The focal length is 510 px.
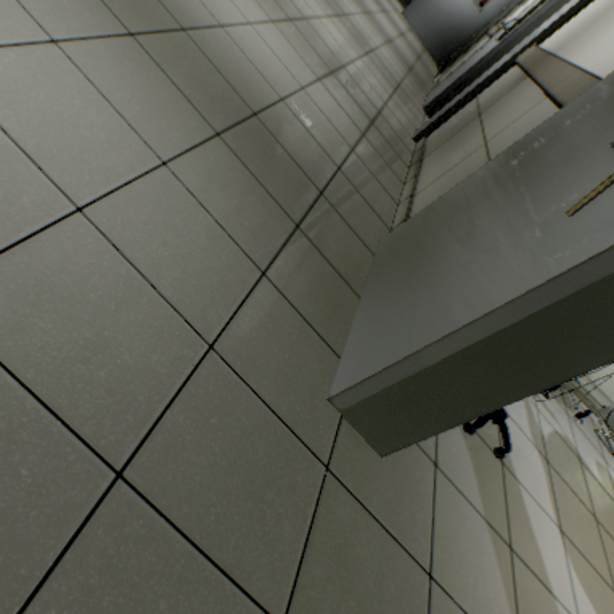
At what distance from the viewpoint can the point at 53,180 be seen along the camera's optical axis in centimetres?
127

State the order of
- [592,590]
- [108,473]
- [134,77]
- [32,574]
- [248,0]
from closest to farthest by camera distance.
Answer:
1. [32,574]
2. [108,473]
3. [134,77]
4. [592,590]
5. [248,0]

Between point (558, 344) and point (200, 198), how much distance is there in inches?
46.1

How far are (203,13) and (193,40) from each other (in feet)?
1.37

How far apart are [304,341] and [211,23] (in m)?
1.98

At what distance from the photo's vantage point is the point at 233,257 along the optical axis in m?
1.74

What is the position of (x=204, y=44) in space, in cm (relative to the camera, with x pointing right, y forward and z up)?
(-52, 259, 128)

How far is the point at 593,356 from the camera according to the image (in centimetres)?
145

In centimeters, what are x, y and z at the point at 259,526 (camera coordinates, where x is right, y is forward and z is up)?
(-12, 118, -52)

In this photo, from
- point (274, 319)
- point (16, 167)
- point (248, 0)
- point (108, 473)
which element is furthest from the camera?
point (248, 0)

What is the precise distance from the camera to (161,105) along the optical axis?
1.93 m

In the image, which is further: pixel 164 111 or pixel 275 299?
pixel 164 111

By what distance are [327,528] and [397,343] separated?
61 centimetres

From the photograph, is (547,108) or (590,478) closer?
(547,108)

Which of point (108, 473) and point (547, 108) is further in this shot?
point (547, 108)

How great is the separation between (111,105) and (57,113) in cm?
27

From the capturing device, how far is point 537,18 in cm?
632

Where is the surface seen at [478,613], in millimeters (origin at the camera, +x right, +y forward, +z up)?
(549, 1714, -1010)

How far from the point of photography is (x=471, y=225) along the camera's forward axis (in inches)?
82.6

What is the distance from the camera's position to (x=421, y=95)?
25.2ft

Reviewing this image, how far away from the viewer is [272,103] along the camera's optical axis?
9.41 ft

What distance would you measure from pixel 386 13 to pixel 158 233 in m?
10.1

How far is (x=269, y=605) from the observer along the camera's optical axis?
108 centimetres
